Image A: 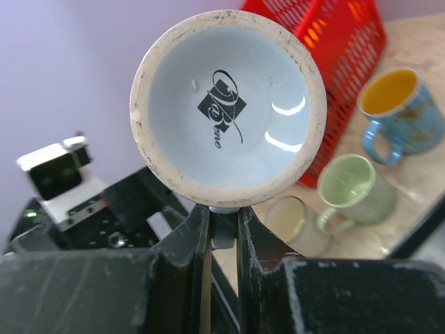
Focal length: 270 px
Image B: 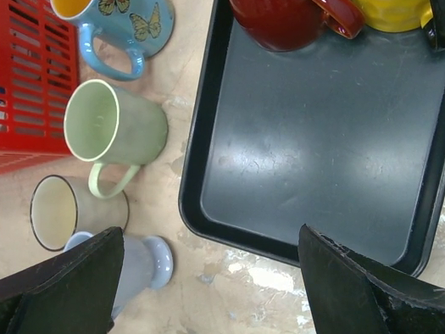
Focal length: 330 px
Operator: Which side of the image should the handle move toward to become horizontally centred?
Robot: right
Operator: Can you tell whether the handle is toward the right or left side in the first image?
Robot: right
